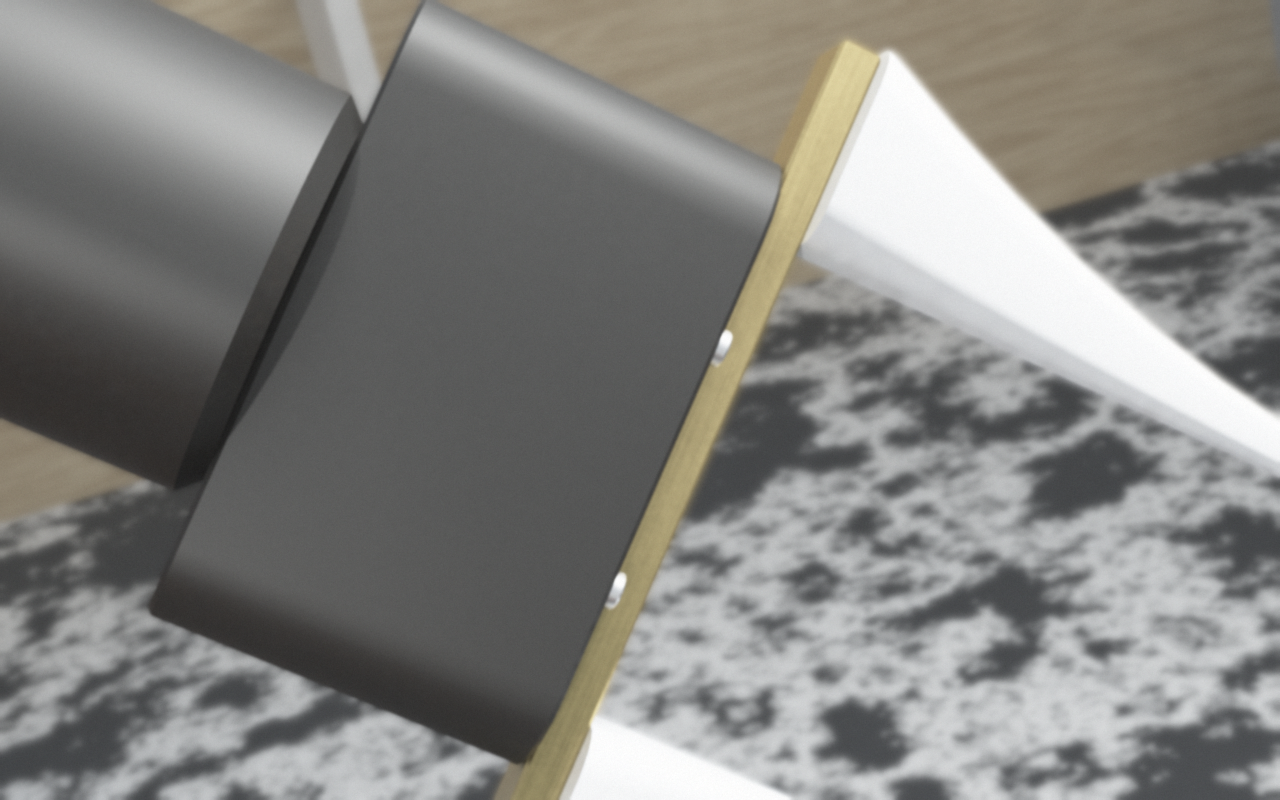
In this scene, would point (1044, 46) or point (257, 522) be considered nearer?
point (257, 522)

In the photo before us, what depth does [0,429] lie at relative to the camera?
3.236 metres

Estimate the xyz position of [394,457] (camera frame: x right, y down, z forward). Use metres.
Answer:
(-0.030, 0.007, 0.228)

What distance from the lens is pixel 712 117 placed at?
3.366 metres

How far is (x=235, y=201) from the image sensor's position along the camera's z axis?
210 mm

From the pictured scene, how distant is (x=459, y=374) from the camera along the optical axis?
229 mm

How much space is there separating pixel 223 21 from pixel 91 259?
3061 millimetres

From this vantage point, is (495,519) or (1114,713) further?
(1114,713)

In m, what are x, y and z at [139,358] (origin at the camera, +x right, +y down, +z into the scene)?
(-0.057, -0.005, 0.210)

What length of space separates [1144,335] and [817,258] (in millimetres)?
46

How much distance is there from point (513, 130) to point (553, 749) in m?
0.080

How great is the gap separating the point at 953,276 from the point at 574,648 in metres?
0.070

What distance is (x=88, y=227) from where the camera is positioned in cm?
20.6

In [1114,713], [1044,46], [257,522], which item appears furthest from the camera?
[1044,46]

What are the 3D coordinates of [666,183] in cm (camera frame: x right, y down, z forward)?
(0.3, -2.7, 23.3)

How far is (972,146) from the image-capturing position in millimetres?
3494

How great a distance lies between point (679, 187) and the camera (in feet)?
0.765

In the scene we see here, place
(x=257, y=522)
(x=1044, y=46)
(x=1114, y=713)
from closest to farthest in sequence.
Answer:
(x=257, y=522) < (x=1114, y=713) < (x=1044, y=46)

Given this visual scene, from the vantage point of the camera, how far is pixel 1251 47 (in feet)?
11.698

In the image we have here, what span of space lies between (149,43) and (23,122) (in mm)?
19

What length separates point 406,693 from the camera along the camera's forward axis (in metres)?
0.231

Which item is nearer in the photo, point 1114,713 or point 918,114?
point 918,114

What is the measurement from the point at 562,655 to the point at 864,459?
240.5cm
